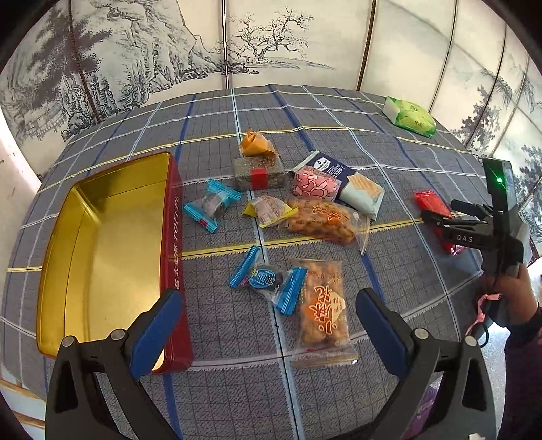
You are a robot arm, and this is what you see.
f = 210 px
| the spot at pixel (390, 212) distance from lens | 24.2 centimetres |
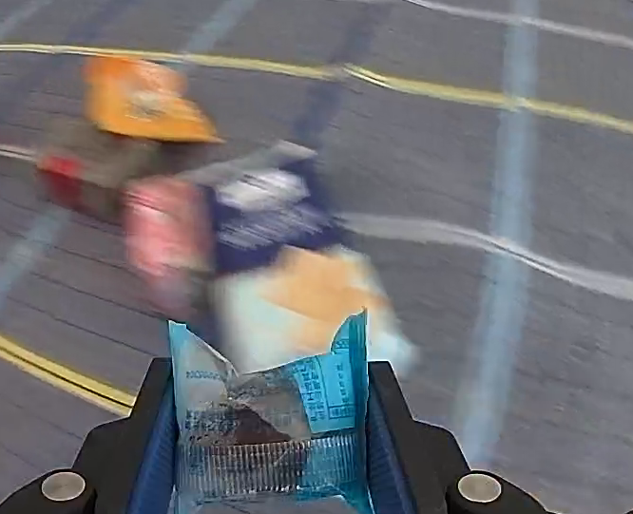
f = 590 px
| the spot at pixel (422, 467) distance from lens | 8.5 centimetres |
